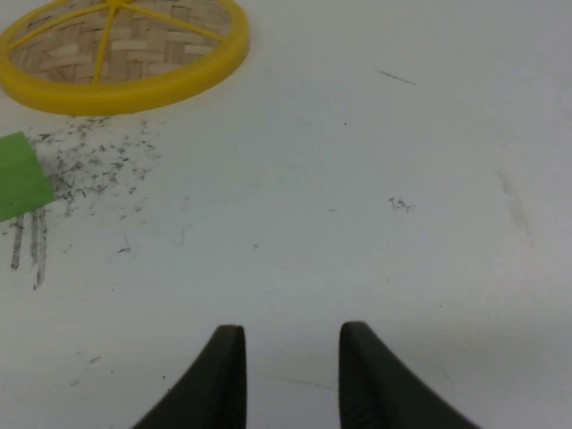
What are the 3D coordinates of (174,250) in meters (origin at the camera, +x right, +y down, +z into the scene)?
(-0.061, 0.020, 0.296)

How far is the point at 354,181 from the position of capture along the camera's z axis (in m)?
0.335

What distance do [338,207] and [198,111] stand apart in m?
0.147

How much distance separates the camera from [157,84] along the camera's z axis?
0.401 meters

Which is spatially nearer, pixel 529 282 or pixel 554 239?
pixel 529 282

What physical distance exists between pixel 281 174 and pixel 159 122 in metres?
0.111

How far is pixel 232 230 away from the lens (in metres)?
0.306

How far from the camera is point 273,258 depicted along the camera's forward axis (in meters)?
0.289

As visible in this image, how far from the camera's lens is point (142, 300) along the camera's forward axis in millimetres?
270

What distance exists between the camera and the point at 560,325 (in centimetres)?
25.2

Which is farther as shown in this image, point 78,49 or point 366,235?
point 78,49

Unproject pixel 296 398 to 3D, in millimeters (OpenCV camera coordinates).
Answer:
(4, 78, 228)

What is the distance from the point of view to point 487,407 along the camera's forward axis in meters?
0.224

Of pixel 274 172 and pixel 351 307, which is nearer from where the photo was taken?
pixel 351 307

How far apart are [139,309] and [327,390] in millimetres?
101

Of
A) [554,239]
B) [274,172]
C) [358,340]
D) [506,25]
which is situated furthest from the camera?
[506,25]

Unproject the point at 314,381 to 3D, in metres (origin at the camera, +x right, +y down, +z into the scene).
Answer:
(0.013, 0.073, 0.235)

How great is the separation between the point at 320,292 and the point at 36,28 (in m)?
0.360

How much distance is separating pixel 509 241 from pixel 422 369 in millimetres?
97

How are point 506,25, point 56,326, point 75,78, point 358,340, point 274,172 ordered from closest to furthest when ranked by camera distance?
point 358,340 < point 56,326 < point 274,172 < point 75,78 < point 506,25

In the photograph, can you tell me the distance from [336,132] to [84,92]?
18.6 cm

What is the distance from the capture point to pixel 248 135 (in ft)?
1.237

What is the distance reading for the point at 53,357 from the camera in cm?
24.7
